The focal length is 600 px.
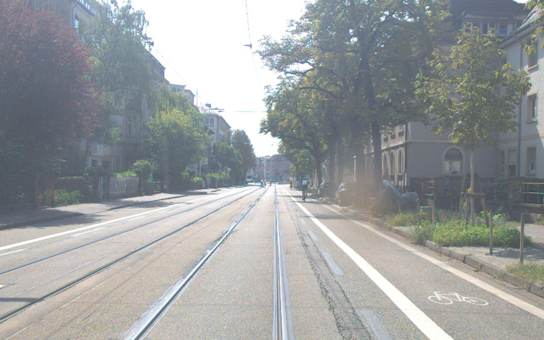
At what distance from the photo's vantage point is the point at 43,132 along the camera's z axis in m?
24.8

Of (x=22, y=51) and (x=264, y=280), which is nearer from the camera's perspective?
(x=264, y=280)

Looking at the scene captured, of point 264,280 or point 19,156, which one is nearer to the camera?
point 264,280

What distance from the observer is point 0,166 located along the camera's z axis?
2345 centimetres

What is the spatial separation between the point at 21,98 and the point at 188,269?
59.0ft

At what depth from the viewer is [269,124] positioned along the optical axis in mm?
63777

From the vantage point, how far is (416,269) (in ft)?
35.3

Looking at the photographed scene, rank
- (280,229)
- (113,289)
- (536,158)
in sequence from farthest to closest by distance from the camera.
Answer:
(536,158), (280,229), (113,289)

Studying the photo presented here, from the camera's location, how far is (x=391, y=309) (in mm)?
7297

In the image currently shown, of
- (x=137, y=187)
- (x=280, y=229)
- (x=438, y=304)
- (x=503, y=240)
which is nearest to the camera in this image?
(x=438, y=304)

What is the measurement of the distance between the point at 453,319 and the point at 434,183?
2789 cm

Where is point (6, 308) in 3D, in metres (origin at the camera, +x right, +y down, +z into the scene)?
(-3.10, 1.55, 7.07)

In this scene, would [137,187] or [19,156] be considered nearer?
[19,156]

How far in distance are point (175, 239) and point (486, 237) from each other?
25.2 ft

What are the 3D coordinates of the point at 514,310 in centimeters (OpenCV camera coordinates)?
(310, 171, 751)

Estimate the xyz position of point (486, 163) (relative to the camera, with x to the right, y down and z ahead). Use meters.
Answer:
(14.55, -0.39, 40.14)

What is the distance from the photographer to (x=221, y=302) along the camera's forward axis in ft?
24.7

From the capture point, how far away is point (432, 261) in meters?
12.1

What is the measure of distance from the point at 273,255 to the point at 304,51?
846 inches

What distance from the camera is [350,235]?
57.7ft

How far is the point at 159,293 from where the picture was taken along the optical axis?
809 cm

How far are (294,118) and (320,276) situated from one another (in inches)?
1740

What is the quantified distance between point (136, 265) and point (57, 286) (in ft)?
7.19
